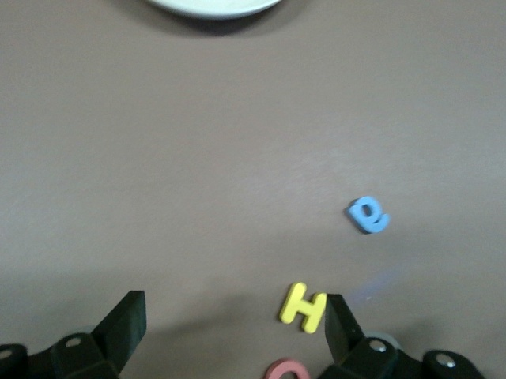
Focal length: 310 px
> Sorting by position in the frame with the highest in the image listed first, which of the blue foam letter at pixel (371, 221) or the yellow letter at pixel (313, 308) comes first?
(A) the yellow letter (B) the blue foam letter
(B) the blue foam letter
> If a conveyor moved the yellow letter at pixel (313, 308) sideways until it reached the gripper, would it carry the yellow letter at pixel (313, 308) right or left in the camera image?
(A) left (B) right
(A) left
> Trimming the image upward from its lower edge, which of the yellow letter at pixel (313, 308) or the blue foam letter at pixel (371, 221) is the first to be trimmed off?
(A) the yellow letter (B) the blue foam letter
(A) the yellow letter
